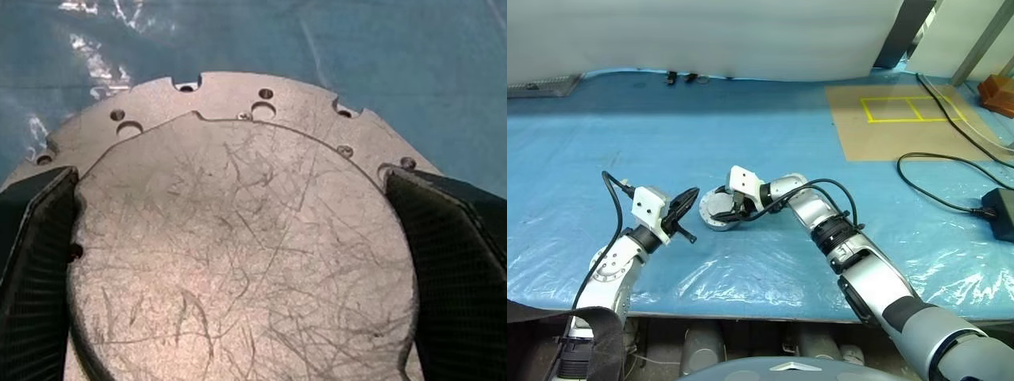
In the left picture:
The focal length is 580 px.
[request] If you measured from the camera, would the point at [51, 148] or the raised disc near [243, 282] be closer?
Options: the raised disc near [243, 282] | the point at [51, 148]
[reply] the raised disc near [243, 282]
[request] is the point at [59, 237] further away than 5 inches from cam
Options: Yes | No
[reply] No
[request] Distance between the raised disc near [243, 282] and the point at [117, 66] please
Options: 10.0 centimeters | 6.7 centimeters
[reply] 10.0 centimeters
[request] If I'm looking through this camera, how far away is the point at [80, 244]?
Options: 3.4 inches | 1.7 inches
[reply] 3.4 inches
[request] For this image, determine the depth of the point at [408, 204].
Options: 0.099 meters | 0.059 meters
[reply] 0.099 meters
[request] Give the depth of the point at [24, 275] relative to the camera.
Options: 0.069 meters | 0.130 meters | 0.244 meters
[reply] 0.069 meters
